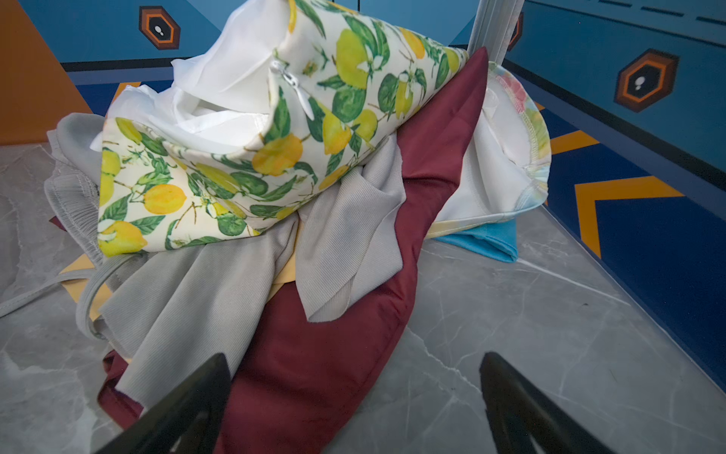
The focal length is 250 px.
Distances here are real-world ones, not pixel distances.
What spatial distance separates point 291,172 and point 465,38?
0.423 metres

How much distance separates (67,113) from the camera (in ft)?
1.204

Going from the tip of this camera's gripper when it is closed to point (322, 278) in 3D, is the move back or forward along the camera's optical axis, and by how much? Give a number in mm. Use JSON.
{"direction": "forward", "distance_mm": 62}

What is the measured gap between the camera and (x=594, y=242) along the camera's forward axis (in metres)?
0.288

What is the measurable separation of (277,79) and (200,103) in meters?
0.115

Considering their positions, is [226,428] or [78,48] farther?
[78,48]

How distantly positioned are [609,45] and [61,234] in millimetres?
556

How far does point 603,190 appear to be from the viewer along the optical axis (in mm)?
272

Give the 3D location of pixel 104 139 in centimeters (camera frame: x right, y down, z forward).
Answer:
(-16.4, -4.9, 16.6)

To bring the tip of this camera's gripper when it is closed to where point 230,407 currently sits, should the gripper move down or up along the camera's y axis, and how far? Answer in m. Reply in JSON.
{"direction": "down", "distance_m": 0.048}

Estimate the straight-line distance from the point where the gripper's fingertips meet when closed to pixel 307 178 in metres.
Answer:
0.088

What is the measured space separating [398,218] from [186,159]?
0.435 ft

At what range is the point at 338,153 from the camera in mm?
143

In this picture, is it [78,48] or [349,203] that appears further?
[78,48]

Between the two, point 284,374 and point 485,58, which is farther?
point 485,58

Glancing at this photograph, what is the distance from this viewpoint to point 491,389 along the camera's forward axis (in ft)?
0.287

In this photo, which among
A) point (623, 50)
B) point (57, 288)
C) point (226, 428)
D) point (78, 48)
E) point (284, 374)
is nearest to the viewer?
point (226, 428)

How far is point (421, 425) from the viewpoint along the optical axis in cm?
14.6

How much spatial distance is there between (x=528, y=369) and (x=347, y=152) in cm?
17.5

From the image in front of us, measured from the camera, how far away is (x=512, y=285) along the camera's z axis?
20.7 centimetres

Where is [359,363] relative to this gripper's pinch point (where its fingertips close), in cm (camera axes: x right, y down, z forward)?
(0.4, 2.9, 5.7)

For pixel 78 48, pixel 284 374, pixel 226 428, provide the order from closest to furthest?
pixel 226 428 < pixel 284 374 < pixel 78 48

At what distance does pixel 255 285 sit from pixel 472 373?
0.502ft

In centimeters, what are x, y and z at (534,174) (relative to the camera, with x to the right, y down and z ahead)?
(18.6, -4.3, 26.3)

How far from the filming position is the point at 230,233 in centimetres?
18.3

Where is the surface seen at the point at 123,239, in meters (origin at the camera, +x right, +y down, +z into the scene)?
(-0.151, 0.012, 0.166)

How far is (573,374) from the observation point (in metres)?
0.164
